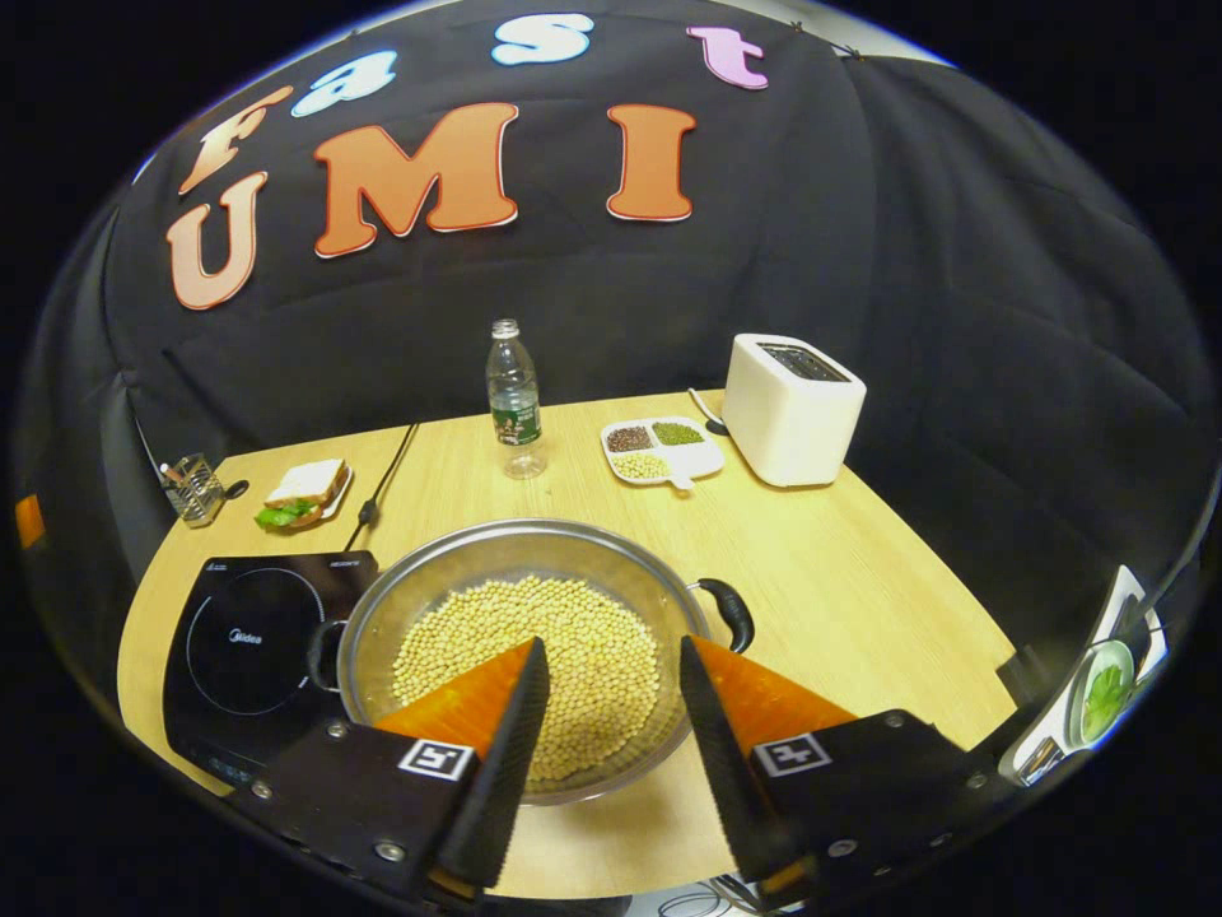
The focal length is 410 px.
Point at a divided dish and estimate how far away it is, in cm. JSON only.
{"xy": [663, 447], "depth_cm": 56.4}
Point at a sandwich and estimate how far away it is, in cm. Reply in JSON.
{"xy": [304, 492], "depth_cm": 42.3}
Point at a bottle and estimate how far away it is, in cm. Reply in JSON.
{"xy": [513, 395], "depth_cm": 46.4}
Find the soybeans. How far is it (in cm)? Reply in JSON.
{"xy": [575, 655], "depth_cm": 29.5}
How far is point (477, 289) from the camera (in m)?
0.600
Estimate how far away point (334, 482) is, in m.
0.470
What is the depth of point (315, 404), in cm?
64.5
